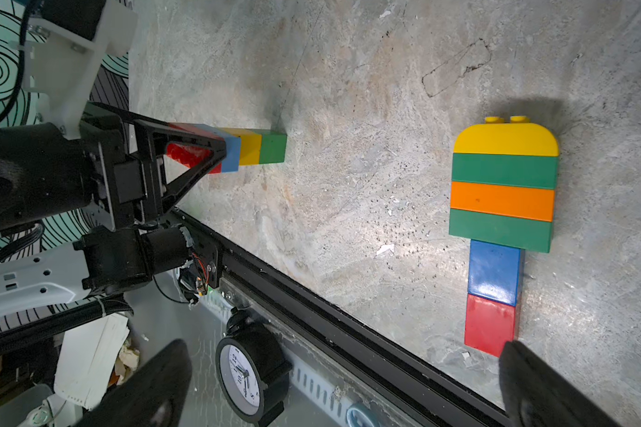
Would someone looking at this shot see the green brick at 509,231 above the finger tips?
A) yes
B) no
A) yes
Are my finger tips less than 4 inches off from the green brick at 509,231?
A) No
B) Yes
A) No
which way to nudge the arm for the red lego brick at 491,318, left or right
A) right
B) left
A) right
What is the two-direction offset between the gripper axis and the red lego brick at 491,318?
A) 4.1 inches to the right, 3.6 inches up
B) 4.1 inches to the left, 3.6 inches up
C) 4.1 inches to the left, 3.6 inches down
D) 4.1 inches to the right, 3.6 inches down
D) 4.1 inches to the right, 3.6 inches down
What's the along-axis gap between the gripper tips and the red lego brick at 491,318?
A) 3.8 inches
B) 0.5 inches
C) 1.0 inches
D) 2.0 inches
A) 3.8 inches
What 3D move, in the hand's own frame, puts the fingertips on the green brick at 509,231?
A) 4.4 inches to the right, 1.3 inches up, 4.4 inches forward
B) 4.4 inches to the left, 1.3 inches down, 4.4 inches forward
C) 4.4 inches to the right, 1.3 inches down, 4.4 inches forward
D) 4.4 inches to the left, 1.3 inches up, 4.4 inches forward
C) 4.4 inches to the right, 1.3 inches down, 4.4 inches forward
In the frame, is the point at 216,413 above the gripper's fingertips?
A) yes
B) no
B) no
